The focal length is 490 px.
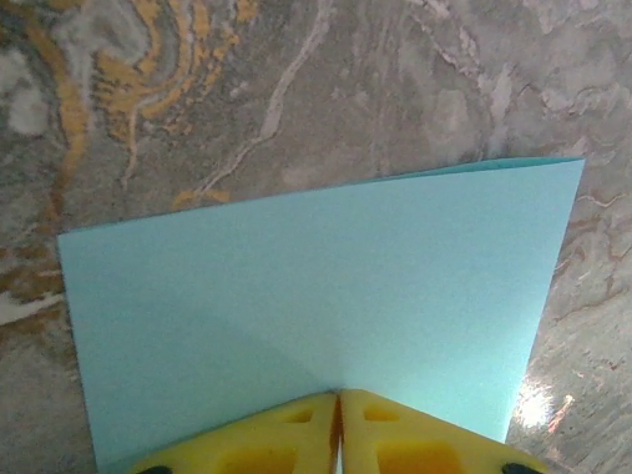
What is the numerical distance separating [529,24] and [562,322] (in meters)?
0.090

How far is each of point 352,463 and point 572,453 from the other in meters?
0.171

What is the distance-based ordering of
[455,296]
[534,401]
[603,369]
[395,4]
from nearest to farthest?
1. [395,4]
2. [455,296]
3. [534,401]
4. [603,369]

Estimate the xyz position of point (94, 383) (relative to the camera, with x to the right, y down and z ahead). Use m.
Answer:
(-0.028, 0.019, 0.062)

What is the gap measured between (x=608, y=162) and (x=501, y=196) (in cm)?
4.8

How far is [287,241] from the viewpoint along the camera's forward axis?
72 mm

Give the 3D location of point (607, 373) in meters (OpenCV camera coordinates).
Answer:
(0.112, 0.052, 0.184)

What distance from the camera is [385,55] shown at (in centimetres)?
7.1

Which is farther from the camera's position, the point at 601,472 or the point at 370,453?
the point at 601,472

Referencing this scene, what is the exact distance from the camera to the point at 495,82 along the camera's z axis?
88mm

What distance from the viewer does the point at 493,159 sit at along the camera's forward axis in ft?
0.313

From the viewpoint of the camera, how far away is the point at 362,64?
0.070 meters

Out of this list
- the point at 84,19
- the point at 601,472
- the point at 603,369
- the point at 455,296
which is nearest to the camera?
the point at 84,19

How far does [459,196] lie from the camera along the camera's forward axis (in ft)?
0.295

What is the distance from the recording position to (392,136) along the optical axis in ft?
0.254

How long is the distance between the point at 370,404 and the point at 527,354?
6.8 centimetres

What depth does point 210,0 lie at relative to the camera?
0.179ft

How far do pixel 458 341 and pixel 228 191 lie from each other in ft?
0.219

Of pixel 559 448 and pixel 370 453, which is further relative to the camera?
pixel 559 448

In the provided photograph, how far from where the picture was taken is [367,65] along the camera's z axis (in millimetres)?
70

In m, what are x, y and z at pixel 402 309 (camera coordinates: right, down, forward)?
(0.016, 0.014, 0.092)

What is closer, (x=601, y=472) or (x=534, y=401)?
(x=534, y=401)

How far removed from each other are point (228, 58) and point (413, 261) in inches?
1.92
